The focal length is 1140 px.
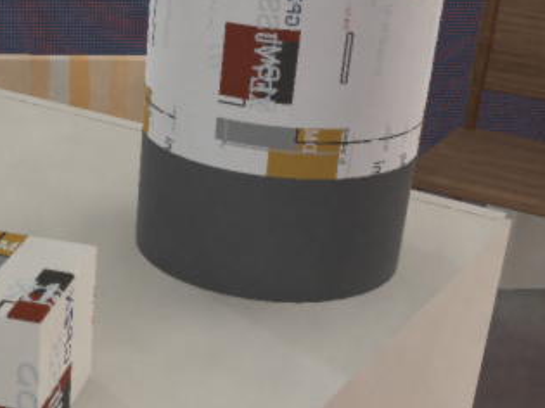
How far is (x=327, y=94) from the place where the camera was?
32.6 centimetres

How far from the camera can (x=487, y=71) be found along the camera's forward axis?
8.823 feet

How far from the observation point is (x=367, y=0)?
1.048ft

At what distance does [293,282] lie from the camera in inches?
13.62

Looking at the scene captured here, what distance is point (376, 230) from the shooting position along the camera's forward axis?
0.35 metres

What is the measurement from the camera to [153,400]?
286 mm

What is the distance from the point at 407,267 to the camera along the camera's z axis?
38.4 cm

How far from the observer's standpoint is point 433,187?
2388 millimetres

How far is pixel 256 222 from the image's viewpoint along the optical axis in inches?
13.32

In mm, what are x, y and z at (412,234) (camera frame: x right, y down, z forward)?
(49, 11, 412)
